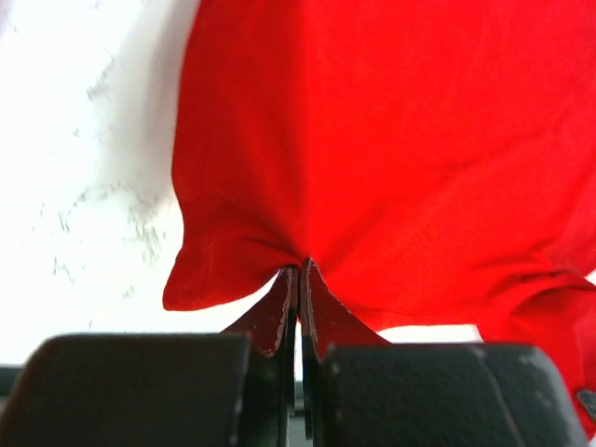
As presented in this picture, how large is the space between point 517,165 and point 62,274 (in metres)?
0.307

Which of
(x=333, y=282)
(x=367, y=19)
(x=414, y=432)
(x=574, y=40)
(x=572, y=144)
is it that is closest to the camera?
(x=414, y=432)

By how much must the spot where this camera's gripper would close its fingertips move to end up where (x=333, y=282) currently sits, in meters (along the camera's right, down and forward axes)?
(0.021, 0.018, 0.083)

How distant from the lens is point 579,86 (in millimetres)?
270

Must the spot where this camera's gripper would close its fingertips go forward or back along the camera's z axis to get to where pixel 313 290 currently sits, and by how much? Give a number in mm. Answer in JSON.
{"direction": "back", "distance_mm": 41}

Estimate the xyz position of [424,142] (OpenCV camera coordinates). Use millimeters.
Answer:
(83, -57, 249)

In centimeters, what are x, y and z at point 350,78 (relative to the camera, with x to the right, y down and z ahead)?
(2.6, -8.0, 20.0)

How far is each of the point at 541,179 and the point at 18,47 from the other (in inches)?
13.24

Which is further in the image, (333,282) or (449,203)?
(449,203)

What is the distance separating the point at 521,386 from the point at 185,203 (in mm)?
166

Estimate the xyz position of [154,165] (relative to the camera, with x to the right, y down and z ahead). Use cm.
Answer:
(-7.4, -3.0, 18.1)

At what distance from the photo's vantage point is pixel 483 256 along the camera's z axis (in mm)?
305

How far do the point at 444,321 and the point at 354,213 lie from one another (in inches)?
6.02

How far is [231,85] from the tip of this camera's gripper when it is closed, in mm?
89

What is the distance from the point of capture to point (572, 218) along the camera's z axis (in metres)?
0.311

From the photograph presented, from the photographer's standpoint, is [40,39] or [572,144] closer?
[40,39]

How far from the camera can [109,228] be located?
18.1cm

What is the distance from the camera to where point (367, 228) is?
0.239 meters

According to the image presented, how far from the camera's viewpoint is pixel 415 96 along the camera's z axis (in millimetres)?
231

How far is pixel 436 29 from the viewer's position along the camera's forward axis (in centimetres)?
21.6

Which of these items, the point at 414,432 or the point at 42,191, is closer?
the point at 414,432

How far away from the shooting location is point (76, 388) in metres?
0.031

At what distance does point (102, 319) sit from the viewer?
19.4 cm

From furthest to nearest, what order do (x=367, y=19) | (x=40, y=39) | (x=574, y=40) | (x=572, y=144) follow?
(x=572, y=144) → (x=574, y=40) → (x=367, y=19) → (x=40, y=39)

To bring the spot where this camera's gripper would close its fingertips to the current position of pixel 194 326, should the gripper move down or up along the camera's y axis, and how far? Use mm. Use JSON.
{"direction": "down", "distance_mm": 44}

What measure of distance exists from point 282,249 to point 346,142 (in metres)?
0.099

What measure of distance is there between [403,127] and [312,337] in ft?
0.644
